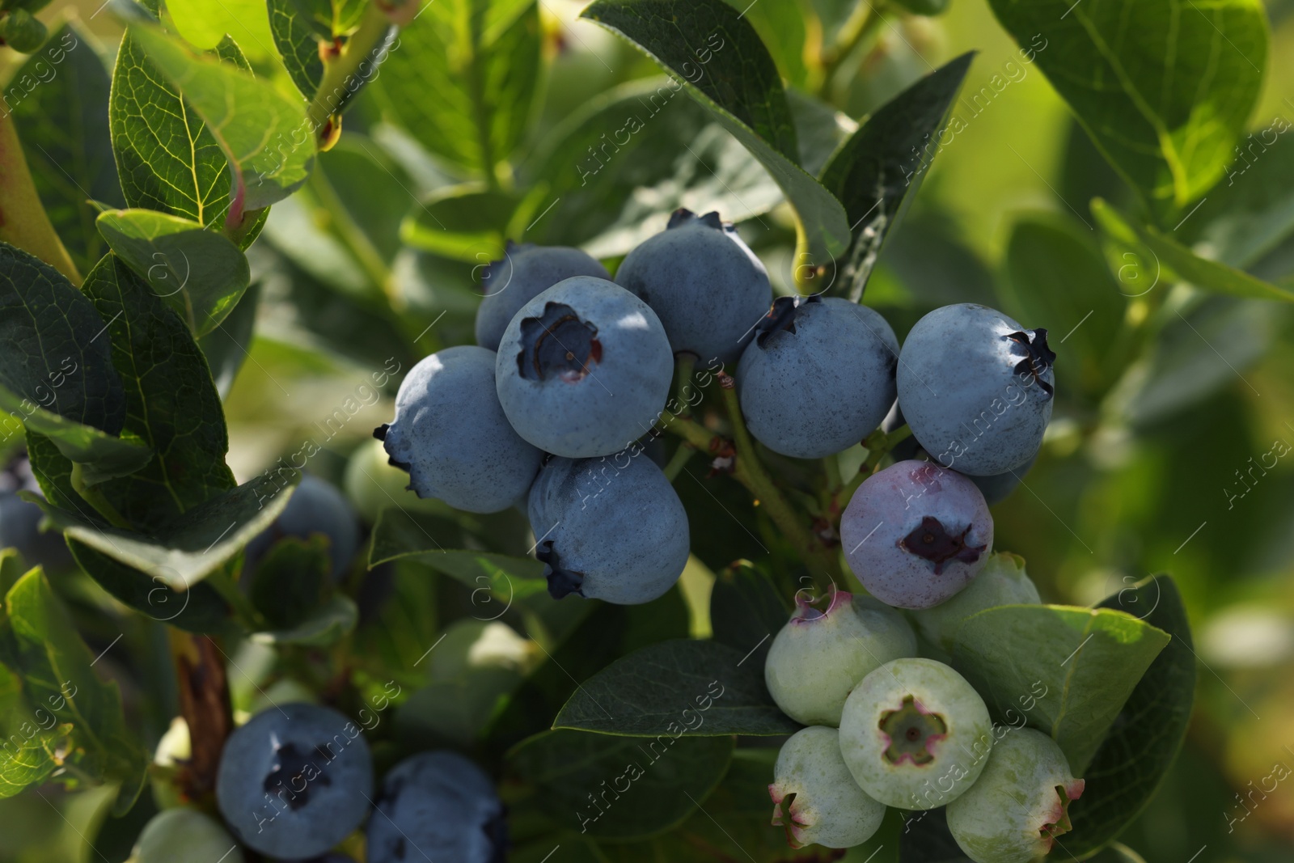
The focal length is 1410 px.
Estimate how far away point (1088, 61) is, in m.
0.162
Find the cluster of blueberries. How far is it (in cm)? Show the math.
Position in the image: (619, 391)
Endpoints: (375, 433), (1048, 386)
Span in pixels = sqrt((1048 - 375)**2 + (433 - 386)**2) = 675 px
Real span ~ 6.0 cm
Depth = focal length * real span / span in pixels = 1410 * 6.0 / 675 = 12.5 cm
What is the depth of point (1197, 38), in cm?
16.2
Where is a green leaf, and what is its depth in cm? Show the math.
Position in the image: (1140, 724)
Endpoints: (1093, 850), (1171, 578)
Span in pixels = sqrt((1171 - 1093)**2 + (850 - 578)**2) = 283 px
Real span ~ 2.8 cm
Depth = focal length * real span / span in pixels = 1410 * 2.8 / 283 = 14.0 cm
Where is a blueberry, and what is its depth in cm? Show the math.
Position in the image: (584, 369)
Endpoints: (541, 448), (625, 290)
Span in pixels = sqrt((625 - 541)**2 + (448 - 290)**2) = 179 px
Real span ~ 1.5 cm
Depth = focal length * real span / span in pixels = 1410 * 1.5 / 179 = 11.8 cm
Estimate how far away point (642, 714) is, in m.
0.123
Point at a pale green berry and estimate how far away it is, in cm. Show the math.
Position in the image: (832, 655)
Endpoints: (773, 698), (896, 611)
Span in pixels = sqrt((896 - 773)**2 + (698 - 611)**2) = 151 px
Real span ~ 1.3 cm
Depth = focal length * real span / span in pixels = 1410 * 1.3 / 151 = 12.1 cm
